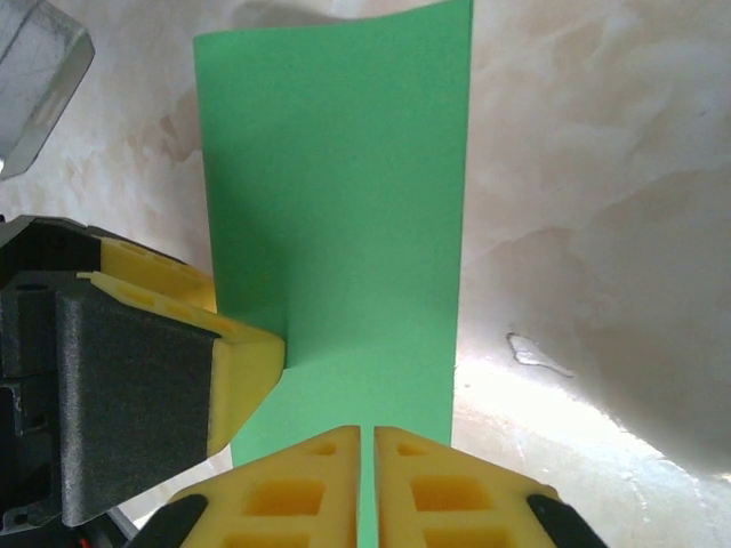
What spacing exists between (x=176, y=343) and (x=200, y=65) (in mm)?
108

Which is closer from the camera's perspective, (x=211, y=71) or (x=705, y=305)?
(x=705, y=305)

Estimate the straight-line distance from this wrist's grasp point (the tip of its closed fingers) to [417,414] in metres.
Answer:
0.04

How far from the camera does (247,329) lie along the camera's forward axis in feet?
0.46

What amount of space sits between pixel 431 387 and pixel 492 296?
0.114ft

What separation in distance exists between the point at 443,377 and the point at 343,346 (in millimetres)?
38

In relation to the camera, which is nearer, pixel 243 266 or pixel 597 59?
pixel 597 59

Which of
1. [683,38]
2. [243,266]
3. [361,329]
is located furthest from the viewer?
[243,266]

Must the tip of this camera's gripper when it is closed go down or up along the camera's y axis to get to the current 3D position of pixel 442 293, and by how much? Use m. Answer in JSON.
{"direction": "up", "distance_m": 0.031}

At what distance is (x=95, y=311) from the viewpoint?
0.10 m

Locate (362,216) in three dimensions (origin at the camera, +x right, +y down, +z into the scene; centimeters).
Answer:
(-0.1, -1.9, 13.3)

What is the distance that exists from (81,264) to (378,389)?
0.368 feet

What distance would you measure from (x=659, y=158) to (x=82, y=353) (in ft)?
0.42

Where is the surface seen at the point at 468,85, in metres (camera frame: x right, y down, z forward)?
(0.024, -0.046, 0.105)

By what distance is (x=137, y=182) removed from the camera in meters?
0.23

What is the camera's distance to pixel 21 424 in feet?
0.34

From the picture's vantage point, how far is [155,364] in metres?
0.11

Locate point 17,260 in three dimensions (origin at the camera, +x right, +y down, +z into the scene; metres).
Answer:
(-0.100, -0.005, 0.127)

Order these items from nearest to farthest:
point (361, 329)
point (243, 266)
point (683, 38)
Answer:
point (683, 38), point (361, 329), point (243, 266)

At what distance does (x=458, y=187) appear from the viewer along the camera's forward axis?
11.2cm

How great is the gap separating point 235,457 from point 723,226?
0.19 metres

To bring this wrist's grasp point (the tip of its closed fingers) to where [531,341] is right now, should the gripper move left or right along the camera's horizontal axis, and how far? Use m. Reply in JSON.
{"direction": "right", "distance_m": 0.039}

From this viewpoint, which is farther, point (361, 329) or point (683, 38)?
point (361, 329)

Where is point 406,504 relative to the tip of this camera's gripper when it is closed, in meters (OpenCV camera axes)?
(0.005, -0.004, -0.031)

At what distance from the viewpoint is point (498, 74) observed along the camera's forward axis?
10.0 centimetres

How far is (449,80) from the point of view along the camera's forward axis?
10.8cm

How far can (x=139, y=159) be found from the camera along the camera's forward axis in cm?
21.9
